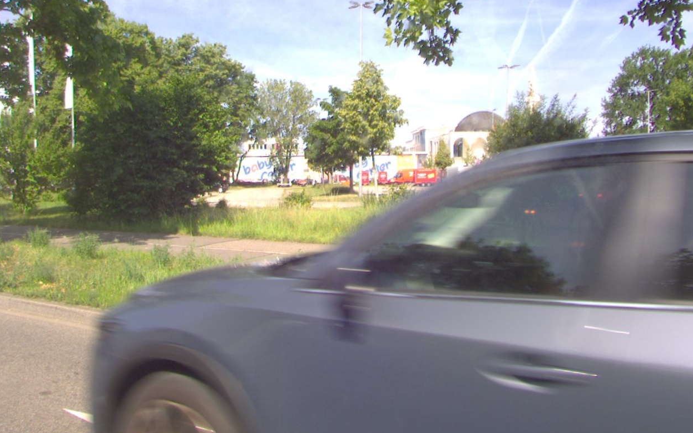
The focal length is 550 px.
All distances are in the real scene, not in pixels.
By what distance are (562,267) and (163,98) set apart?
1802 centimetres

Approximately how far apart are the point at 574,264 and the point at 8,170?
2582 cm

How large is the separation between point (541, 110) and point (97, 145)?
48.1 ft

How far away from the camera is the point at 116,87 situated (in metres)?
14.3

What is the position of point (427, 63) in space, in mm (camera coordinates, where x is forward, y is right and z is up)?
(7052, 1043, 1910)

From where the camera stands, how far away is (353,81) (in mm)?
23975

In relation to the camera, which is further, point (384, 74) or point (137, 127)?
point (384, 74)

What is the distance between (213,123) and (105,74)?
16.9 feet

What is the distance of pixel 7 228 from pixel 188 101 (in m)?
7.73

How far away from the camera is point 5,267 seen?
9.07 metres

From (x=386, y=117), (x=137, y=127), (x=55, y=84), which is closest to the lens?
(x=137, y=127)

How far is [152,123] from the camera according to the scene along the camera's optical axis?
59.8ft

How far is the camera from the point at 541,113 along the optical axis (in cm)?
1378

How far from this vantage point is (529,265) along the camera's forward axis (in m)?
3.15

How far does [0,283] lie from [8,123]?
19244 mm

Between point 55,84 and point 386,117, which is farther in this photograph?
point 55,84

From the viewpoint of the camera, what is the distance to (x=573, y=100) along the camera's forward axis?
1316 cm

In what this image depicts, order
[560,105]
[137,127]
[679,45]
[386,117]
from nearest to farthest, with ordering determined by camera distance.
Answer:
[679,45] < [560,105] < [137,127] < [386,117]

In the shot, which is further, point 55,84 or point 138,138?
point 55,84

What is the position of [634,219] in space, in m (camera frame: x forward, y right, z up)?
(1.92, 0.98, -0.01)

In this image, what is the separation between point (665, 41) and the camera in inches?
294

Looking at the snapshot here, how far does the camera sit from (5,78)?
15133 mm

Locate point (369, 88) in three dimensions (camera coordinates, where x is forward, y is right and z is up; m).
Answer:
(23.07, 0.97, 5.26)
